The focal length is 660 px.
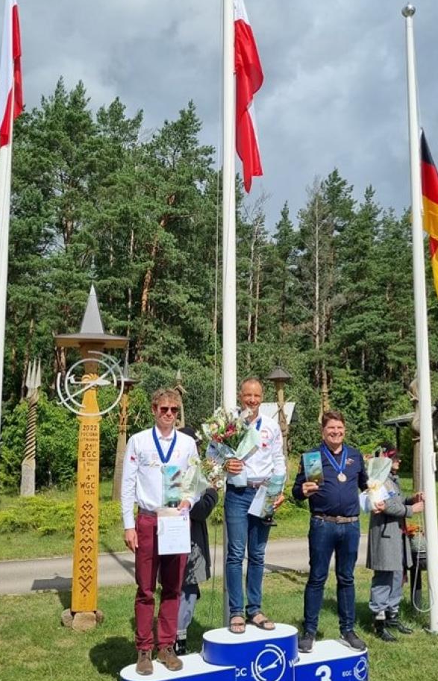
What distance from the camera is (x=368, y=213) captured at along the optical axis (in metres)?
48.7

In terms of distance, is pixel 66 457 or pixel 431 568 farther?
pixel 66 457

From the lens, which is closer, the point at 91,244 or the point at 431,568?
the point at 431,568

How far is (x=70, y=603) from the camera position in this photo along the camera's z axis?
8376 millimetres

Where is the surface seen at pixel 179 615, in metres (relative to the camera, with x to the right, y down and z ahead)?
(-0.33, 2.33, 5.54)

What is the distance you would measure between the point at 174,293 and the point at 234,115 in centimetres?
2798

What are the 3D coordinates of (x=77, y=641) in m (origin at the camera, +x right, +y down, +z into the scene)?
(-1.43, 3.04, 6.59)

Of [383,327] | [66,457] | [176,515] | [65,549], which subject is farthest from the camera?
[383,327]

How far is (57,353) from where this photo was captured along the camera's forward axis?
3260 cm

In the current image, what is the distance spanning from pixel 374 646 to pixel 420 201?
4.64 m

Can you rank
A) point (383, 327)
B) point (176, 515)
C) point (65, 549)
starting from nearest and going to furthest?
1. point (176, 515)
2. point (65, 549)
3. point (383, 327)

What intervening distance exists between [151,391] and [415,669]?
23.8 metres

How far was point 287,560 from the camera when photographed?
12068mm

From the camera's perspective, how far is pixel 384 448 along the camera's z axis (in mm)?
6734

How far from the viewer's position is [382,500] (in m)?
6.03

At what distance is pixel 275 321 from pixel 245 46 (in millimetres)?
38193

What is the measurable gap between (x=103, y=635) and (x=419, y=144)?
628 centimetres

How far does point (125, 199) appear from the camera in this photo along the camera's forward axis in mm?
33743

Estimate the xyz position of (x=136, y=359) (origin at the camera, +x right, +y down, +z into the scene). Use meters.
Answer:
(-4.22, 0.99, 33.60)

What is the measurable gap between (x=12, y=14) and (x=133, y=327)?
91.7 ft

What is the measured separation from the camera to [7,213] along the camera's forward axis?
5.74 metres

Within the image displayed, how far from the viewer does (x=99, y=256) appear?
35.2 m

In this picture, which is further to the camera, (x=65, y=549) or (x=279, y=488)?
(x=65, y=549)
